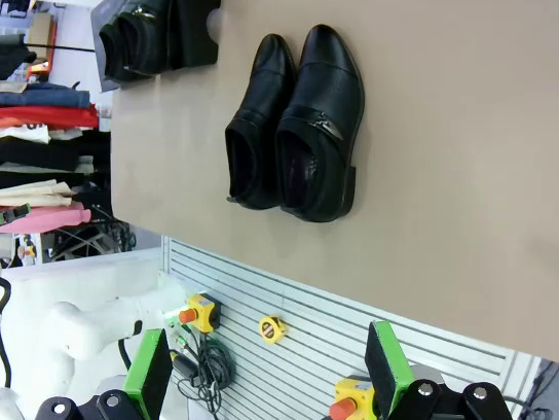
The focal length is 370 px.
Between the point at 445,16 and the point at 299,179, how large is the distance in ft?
0.922

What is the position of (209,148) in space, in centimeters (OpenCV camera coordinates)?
(-13.7, -12.0, 71.3)

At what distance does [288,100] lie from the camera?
533mm

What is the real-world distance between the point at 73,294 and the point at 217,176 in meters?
1.571

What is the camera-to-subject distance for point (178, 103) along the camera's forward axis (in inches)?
30.64

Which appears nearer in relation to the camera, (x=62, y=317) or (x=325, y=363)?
(x=325, y=363)

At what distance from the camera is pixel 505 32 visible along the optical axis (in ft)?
1.112

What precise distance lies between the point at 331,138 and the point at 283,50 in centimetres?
18.8

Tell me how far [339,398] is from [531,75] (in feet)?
2.001

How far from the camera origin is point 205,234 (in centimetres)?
74.3

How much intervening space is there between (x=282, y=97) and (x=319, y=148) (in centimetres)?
13.1

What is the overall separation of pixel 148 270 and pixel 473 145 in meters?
2.069

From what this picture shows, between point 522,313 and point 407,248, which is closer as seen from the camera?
point 522,313

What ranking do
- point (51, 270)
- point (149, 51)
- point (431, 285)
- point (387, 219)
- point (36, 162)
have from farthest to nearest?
point (51, 270) → point (36, 162) → point (149, 51) → point (387, 219) → point (431, 285)

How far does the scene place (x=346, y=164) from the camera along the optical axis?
0.462 meters

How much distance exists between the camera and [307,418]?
0.769 m

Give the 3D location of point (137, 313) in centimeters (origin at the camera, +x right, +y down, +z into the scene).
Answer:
(-38.7, 28.0, 93.7)

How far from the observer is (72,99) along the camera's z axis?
1626mm

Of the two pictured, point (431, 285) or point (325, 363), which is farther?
point (325, 363)

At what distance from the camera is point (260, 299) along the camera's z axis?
0.849 meters

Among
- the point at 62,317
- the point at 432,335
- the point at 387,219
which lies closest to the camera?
the point at 387,219

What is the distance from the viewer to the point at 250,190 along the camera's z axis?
0.530 metres

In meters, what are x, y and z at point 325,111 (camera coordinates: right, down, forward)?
(0.057, -0.121, 0.448)
